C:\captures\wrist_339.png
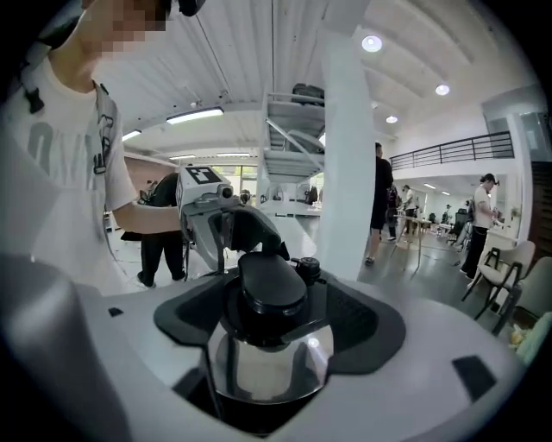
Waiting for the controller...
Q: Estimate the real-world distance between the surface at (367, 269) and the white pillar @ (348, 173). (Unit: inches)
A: 65.7 in
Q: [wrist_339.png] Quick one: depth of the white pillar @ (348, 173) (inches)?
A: 24.8 in
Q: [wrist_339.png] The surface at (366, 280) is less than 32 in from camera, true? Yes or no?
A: no
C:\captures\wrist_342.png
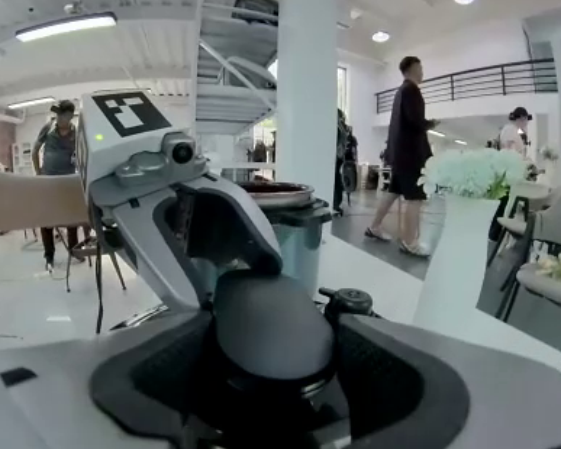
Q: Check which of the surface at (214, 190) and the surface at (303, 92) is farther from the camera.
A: the surface at (303, 92)
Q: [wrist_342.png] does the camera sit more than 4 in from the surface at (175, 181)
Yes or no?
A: yes
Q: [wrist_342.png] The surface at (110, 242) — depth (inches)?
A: 5.8 in
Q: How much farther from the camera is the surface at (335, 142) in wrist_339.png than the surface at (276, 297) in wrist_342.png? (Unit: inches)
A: 21.0 in
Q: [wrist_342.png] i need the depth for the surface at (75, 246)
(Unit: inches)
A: 59.4 in
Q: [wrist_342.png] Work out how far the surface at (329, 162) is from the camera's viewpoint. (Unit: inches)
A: 41.5 in
